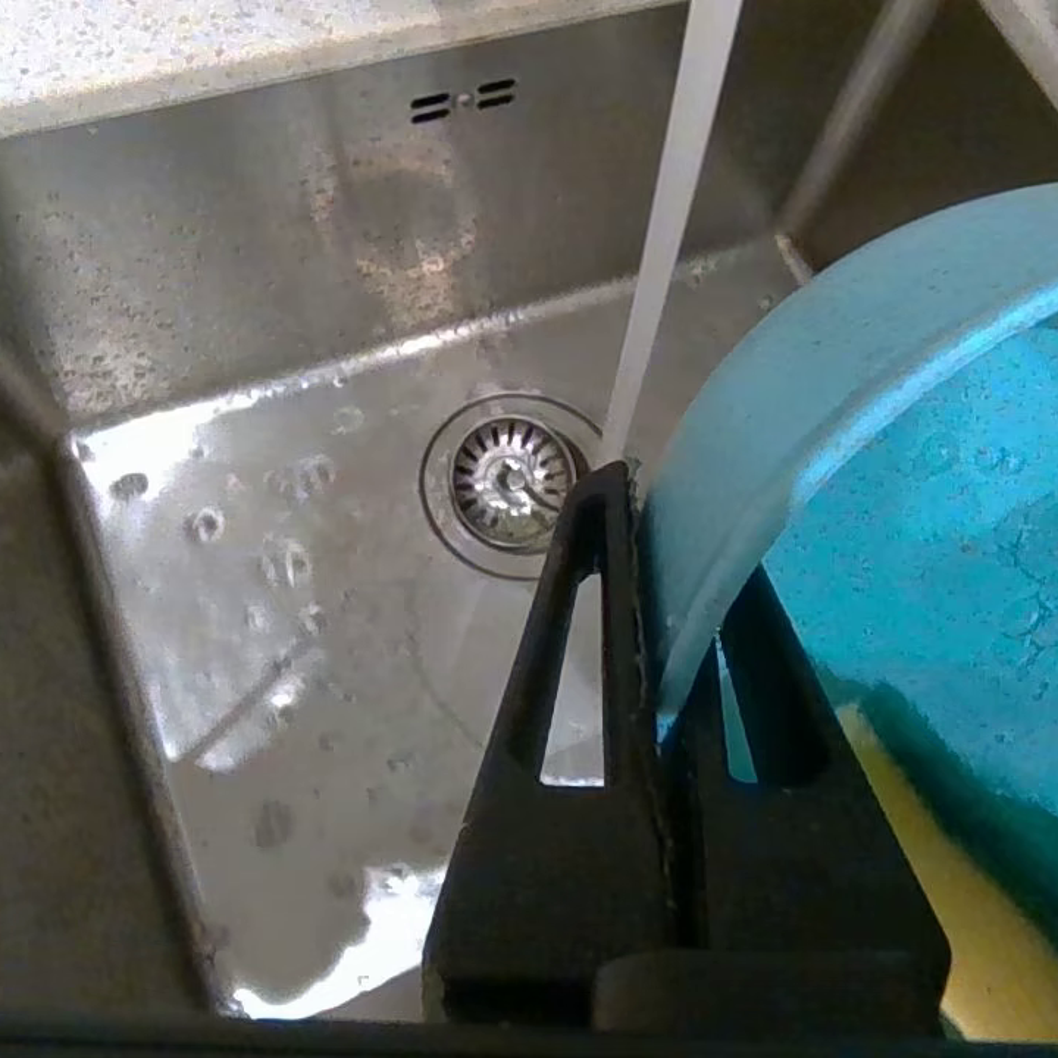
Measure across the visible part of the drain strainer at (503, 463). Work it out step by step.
True size: about 10.9 cm
Edges: (461, 557), (534, 396)
Size in pixels = sqrt((534 - 461)^2 + (557 - 396)^2) = 177 px
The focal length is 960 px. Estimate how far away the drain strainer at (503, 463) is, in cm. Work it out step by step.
Depth = focal length * true size / size in pixels = 960 * 10.9 / 177 = 59.1 cm
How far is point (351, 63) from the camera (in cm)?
38.7
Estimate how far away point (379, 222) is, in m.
0.465
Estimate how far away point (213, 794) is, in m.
0.481
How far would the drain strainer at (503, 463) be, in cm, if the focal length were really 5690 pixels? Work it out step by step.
Depth = focal length * true size / size in pixels = 5690 * 10.9 / 177 = 350.4 cm
